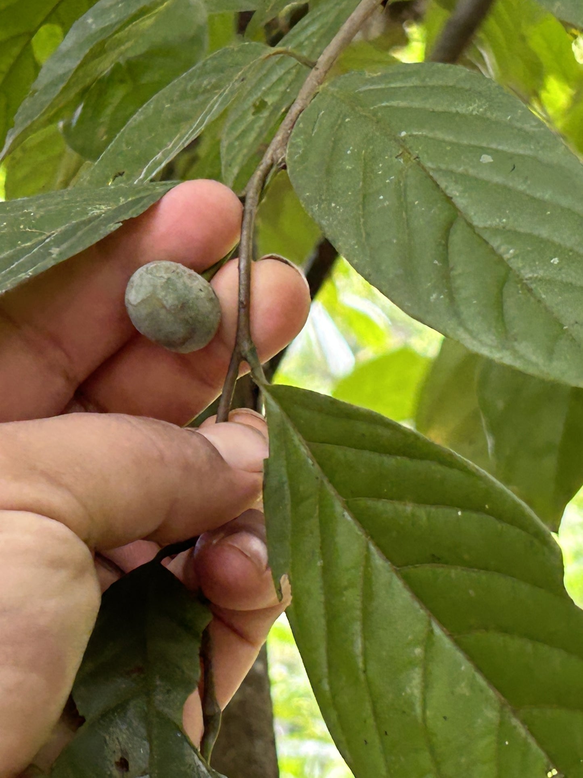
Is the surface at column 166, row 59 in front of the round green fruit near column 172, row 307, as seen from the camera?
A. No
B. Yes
A. No
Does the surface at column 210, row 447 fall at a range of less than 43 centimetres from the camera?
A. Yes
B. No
A. Yes
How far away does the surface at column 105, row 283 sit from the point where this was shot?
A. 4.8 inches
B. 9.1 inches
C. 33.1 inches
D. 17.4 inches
B. 9.1 inches
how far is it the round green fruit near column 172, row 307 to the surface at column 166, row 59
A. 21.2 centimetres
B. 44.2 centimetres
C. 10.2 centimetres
C. 10.2 centimetres
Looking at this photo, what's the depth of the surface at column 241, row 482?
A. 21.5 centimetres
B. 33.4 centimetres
A. 21.5 centimetres
